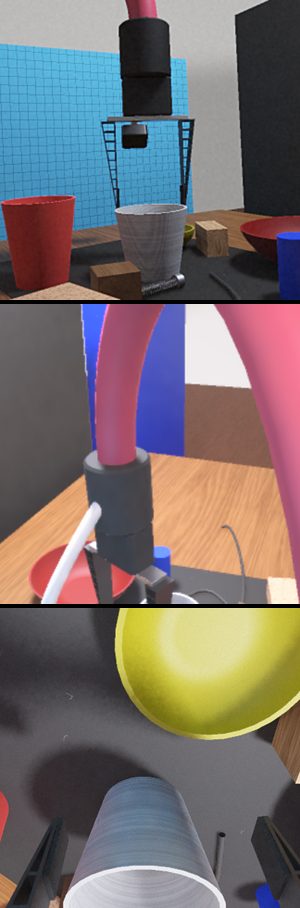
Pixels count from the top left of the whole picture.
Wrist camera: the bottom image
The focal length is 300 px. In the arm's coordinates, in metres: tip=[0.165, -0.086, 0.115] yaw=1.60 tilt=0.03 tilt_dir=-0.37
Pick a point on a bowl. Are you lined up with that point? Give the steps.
Bowl: pixel (220, 664)
Going straight down, the gripper lands at: (154, 741)
Error right in the picture ≈ 0.035 m
Error up in the picture ≈ 0.053 m
Picture right, in the arm's axes = (cos(yaw), sin(yaw)) = (cos(1.60), sin(1.60)) = (-0.029, 1.000)
Picture up, in the arm's axes = (-sin(yaw), cos(yaw)) = (-1.000, -0.029)
Move = error right · picture right + error up · picture up = 0.035 · (-0.029, 1.000) + 0.053 · (-1.000, -0.029) = (-0.054, 0.033) m
New position = tip + move = (0.165, -0.086) + (-0.054, 0.033) = (0.111, -0.053) m
Length of the move = √((-0.054)² + 0.033²) = 0.063 m
Lined up (within 0.02 m)? 0.063 ≥ 0.02, so no
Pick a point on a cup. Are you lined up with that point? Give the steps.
Cup: pixel (144, 841)
Going straight down, the gripper lands at: (154, 741)
Error right in the picture ≈ -0.008 m
Error up in the picture ≈ -0.019 m
Picture right, in the arm's axes = (cos(yaw), sin(yaw)) = (cos(1.60), sin(1.60)) = (-0.029, 1.000)
Picture up, in the arm's axes = (-sin(yaw), cos(yaw)) = (-1.000, -0.029)
Move = error right · picture right + error up · picture up = -0.008 · (-0.029, 1.000) + (-0.019) · (-1.000, -0.029) = (0.019, -0.007) m
New position = tip + move = (0.165, -0.086) + (0.019, -0.007) = (0.184, -0.093) m
Length of the move = √(0.019² + (-0.007)²) = 0.02025 m
Lined up (within 0.02 m)? 0.02025 ≥ 0.02, so no
